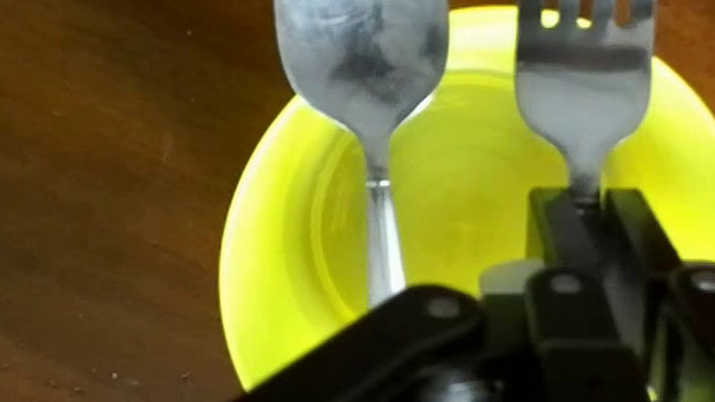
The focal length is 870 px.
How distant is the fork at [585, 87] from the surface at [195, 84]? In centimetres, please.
Roughly 10.4 cm in a straight line.
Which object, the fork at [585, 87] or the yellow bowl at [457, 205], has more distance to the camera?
The yellow bowl, by depth.
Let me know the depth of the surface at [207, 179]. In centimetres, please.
About 23.2 cm.
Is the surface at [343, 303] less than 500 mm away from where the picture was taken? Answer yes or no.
yes
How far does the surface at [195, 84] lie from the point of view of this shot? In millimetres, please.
About 226 mm.
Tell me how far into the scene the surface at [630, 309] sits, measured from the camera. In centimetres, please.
About 14.0 cm from the camera.
